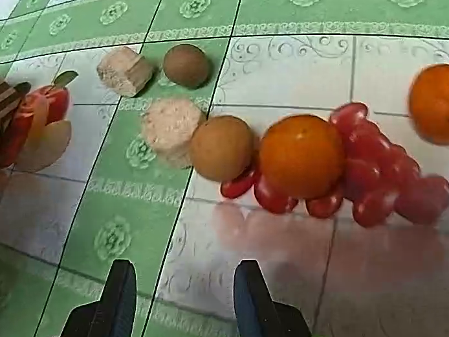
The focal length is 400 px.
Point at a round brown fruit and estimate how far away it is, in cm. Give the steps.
Pixel: (223, 142)
Edges: (222, 116), (222, 182)
Span in pixels = 182 - 116 = 66 px
Physical span ≈ 2.7 cm
Depth = focal length × physical span / span in pixels = 400 × 2.7 / 66 = 16.4 cm
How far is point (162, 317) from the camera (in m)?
0.159
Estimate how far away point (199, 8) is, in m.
0.233
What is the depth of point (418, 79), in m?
0.132
